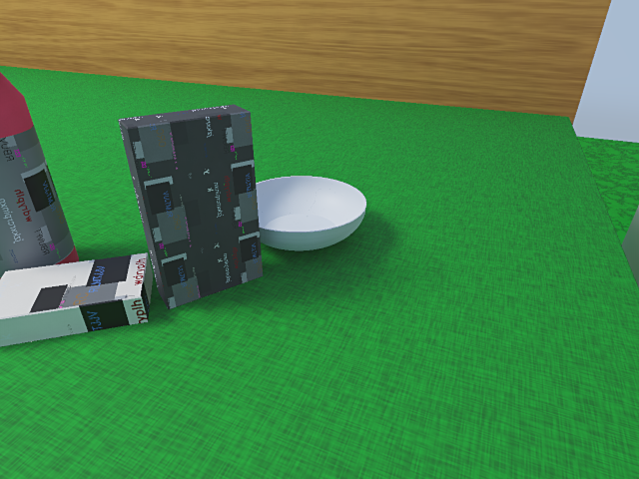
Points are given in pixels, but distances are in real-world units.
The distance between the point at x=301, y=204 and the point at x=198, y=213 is 17.5 cm.
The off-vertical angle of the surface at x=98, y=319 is 0 deg.
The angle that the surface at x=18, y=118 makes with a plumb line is 0 deg.
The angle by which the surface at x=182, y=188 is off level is 90 deg.
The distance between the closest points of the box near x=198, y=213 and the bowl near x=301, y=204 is 0.5 cm.
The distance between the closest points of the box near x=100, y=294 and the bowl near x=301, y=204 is 8.0 cm.
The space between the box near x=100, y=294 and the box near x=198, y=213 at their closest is 0.5 cm.
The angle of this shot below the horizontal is 30 deg.
